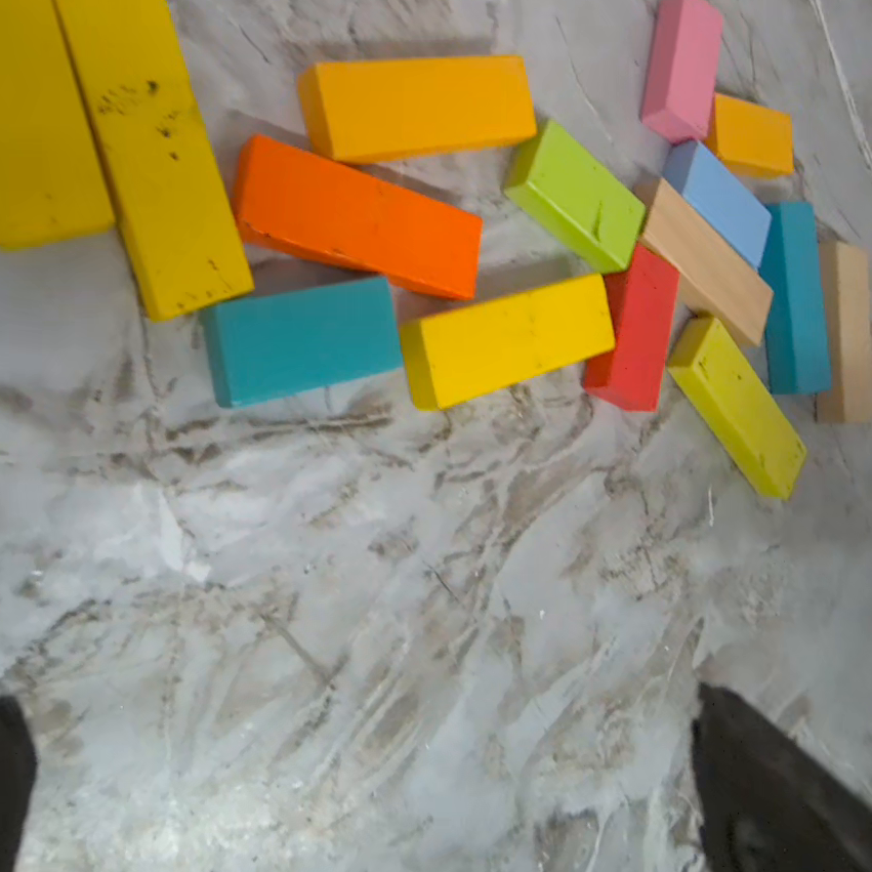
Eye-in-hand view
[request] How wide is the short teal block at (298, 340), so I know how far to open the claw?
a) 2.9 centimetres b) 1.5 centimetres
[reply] a
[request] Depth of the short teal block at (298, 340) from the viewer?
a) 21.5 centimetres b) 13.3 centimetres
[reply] a
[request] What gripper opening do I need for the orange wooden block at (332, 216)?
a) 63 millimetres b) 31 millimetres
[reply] b
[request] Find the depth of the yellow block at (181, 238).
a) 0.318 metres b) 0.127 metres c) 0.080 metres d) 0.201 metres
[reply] d
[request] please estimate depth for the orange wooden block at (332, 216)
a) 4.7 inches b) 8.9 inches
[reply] b
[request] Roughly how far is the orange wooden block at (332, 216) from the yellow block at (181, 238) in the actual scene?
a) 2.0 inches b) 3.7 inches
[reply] a
